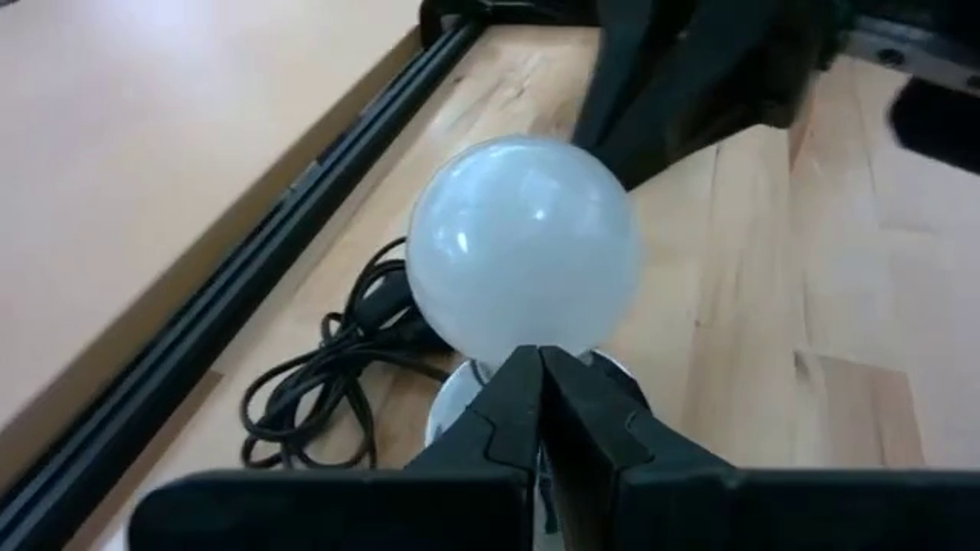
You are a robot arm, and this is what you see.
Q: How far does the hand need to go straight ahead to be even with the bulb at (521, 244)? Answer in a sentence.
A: In the gripper's forward direction, the gap from the tips to the bulb at (521, 244) measures 0.013m.
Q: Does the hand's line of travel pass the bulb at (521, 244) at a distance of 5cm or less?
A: Yep
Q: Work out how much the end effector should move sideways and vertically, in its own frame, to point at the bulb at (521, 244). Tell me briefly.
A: Move 0.004m to the left and 0.025m up.
